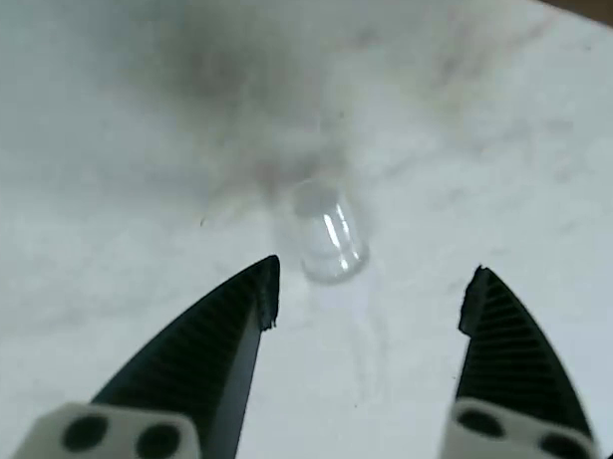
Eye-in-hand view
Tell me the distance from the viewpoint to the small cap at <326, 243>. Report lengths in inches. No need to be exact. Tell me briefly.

In camera coordinates, the small cap at <326, 243> has a depth of 7in.

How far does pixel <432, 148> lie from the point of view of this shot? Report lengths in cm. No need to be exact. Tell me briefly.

Pixel <432, 148> lies at roughly 15cm from the camera.

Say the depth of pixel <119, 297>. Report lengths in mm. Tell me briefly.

The depth of pixel <119, 297> is 157mm.

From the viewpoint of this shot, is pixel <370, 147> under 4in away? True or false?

False

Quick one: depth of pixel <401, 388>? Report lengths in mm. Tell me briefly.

The estimated depth of pixel <401, 388> from the camera is 244mm.

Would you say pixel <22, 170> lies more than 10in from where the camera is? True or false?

False

